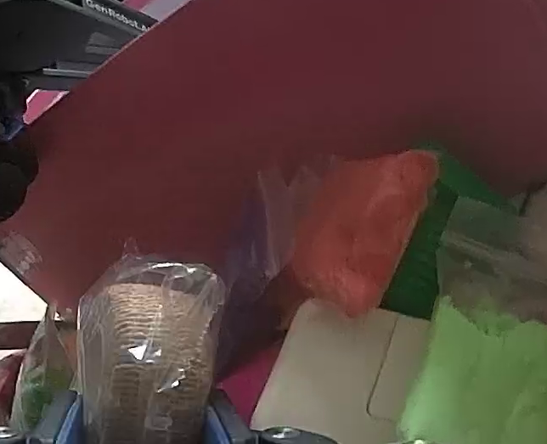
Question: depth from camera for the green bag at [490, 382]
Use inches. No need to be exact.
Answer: 5 inches

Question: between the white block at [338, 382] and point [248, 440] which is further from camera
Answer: The white block at [338, 382]

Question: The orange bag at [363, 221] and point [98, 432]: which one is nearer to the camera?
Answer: Point [98, 432]

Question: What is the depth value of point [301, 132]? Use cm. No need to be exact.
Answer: 20 centimeters

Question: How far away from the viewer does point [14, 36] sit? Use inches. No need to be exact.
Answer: 7 inches

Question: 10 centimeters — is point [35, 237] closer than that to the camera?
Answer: No

